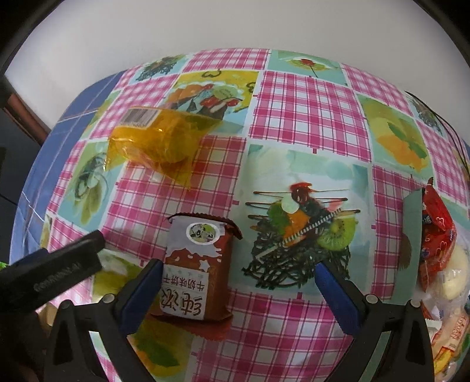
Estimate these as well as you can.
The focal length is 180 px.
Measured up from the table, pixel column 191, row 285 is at 0.026 meters.
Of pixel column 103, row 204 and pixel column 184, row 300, pixel column 184, row 300 is higher.
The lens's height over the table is 0.129 meters.
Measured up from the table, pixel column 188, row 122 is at 0.034 meters.
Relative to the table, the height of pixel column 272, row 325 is 0.000 meters.
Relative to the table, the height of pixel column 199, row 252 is 0.026 meters.
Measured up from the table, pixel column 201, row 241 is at 0.026 meters.
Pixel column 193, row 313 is 0.027 meters above the table.
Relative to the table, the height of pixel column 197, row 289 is 0.027 meters.
